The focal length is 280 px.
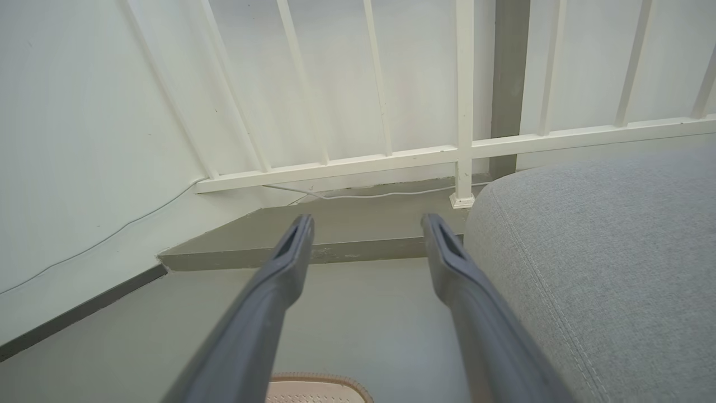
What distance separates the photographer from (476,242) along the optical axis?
0.402m

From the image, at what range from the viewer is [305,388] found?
1.331ft

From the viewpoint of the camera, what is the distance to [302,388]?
408 millimetres
